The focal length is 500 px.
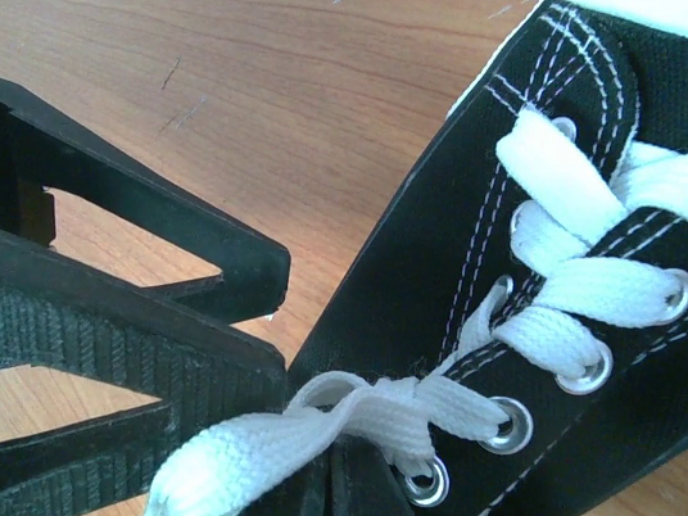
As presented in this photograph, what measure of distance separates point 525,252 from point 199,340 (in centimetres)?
5.9

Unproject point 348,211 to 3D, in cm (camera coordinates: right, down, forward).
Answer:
(0.1, -1.6, 16.8)

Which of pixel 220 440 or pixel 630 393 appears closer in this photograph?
pixel 220 440

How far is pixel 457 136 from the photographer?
4.74 inches

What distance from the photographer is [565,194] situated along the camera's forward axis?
0.087 m

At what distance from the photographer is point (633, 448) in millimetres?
89

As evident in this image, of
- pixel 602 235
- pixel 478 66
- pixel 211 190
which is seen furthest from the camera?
pixel 211 190

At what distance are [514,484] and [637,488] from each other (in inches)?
1.92

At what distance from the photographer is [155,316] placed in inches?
2.57

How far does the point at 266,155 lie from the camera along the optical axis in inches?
7.58

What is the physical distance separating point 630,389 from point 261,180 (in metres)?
0.142

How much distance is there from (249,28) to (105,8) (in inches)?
4.94

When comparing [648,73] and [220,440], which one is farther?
[648,73]

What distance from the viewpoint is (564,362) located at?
0.077 m

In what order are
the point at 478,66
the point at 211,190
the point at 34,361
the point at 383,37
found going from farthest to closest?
the point at 211,190, the point at 383,37, the point at 478,66, the point at 34,361

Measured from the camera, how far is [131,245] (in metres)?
0.227

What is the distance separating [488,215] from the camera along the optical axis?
11.1 centimetres

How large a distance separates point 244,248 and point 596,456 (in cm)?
7.9

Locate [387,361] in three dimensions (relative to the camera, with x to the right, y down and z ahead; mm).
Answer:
(10, 25, 122)

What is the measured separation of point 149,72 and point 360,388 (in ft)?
0.718

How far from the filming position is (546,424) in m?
0.082

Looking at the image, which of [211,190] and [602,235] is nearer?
[602,235]

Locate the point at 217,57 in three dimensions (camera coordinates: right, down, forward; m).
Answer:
(-0.055, -0.088, 0.219)
